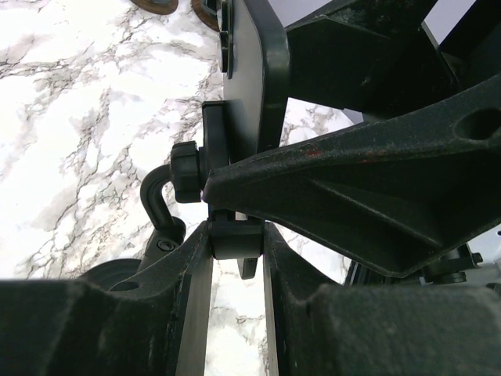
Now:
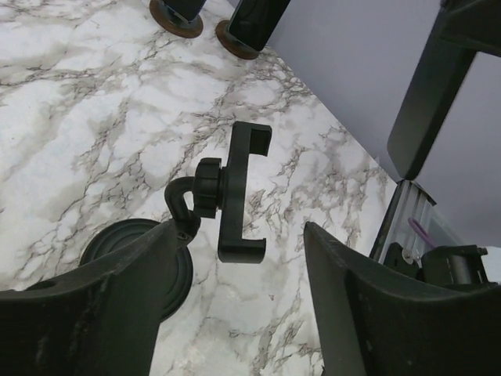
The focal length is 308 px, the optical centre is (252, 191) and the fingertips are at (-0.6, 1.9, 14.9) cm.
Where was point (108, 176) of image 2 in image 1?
[99, 177]
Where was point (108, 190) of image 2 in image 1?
[101, 191]
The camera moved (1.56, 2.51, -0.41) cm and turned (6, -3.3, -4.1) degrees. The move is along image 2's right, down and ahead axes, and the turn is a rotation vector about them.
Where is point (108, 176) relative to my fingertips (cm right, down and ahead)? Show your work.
Match in image 1: (99, 177)
Lens distortion: small
With the camera's turn undone = (99, 177) rotated by (-6, 3.3, 4.1) degrees = (121, 199)
Shift in y = 199 - 176 = 23 px
Pixels from centre = 199 - 191 = 8 px
Depth = (focal length · move down - pixels from centre · move ahead) / shift = (308 · 2.51 - 8 · (-0.41)) / 23 = (773.08 - (-3.28)) / 23 = 776.36 / 23 = 33.8 cm
Right of the camera ≈ -15.9 cm
Down from the camera ≈ -1.7 cm
Offset = (right, down, depth) - fingertips = (-15.9, -1.7, 33.8) - (-0.6, 1.9, 14.9) = (-15.3, -3.6, 18.9) cm
Between the fingers? no
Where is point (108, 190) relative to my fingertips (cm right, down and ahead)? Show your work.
Match in image 1: (101, 191)
Lens distortion: small
With the camera's turn undone = (101, 191) rotated by (-6, 3.3, 4.1) degrees = (121, 213)
Shift in y = 213 - 190 = 23 px
Pixels from centre = 213 - 191 = 22 px
Depth = (focal length · move down - pixels from centre · move ahead) / shift = (308 · 2.51 - 22 · (-0.41)) / 23 = (773.08 - (-9.02)) / 23 = 782.1 / 23 = 34.0 cm
Right of the camera ≈ -16.1 cm
Down from the camera ≈ -0.1 cm
Offset = (right, down, depth) - fingertips = (-16.1, -0.1, 34.0) - (-0.6, 1.9, 14.9) = (-15.5, -2.0, 19.1) cm
Between the fingers? no
